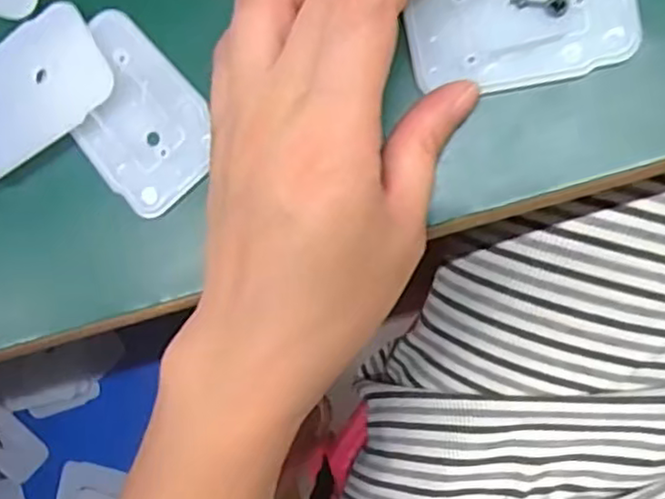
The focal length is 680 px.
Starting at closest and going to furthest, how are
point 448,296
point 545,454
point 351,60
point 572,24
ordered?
point 351,60 < point 572,24 < point 545,454 < point 448,296

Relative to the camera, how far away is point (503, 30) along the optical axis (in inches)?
9.07

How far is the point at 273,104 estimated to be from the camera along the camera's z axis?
19.3 cm

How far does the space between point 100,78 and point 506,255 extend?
19.0 cm

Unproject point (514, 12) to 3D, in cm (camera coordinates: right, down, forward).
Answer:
(5.8, -7.6, 23.0)

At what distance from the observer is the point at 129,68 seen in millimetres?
240

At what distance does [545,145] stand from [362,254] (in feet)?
0.273

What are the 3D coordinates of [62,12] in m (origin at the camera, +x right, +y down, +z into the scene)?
(-0.098, -0.085, 0.245)

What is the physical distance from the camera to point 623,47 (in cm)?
22.6

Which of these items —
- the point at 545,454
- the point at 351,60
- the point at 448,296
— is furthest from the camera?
the point at 448,296

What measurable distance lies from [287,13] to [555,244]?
16.4 cm

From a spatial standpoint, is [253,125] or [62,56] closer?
[253,125]

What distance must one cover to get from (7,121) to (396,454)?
0.759 feet

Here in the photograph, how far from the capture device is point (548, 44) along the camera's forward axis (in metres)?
0.229

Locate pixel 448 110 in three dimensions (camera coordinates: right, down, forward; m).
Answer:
(0.036, -0.043, 0.218)

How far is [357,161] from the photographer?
182 millimetres

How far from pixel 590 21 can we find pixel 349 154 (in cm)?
10.2

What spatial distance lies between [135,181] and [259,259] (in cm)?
7.7

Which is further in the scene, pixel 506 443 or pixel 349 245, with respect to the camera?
pixel 506 443

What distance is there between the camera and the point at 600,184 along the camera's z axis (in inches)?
9.21

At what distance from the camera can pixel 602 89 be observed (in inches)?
8.99

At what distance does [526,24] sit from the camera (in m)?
0.230
